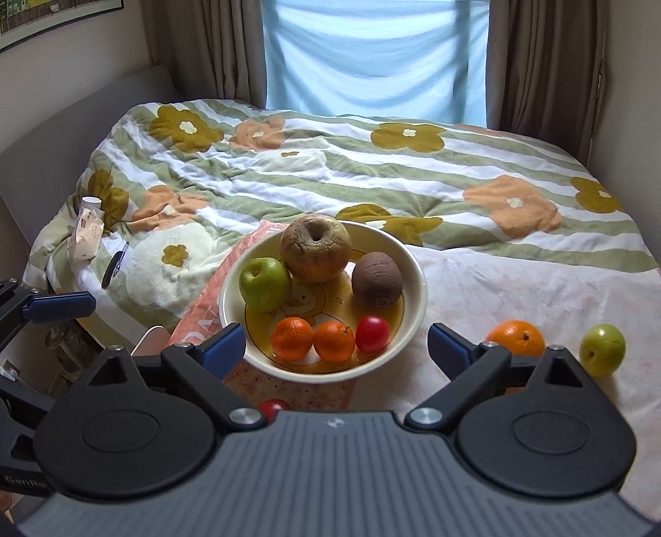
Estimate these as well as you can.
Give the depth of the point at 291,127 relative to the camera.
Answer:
111.1 centimetres
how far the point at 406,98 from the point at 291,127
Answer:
63.8 centimetres
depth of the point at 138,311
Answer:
58.4 centimetres
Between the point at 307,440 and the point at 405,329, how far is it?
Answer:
22.3 centimetres
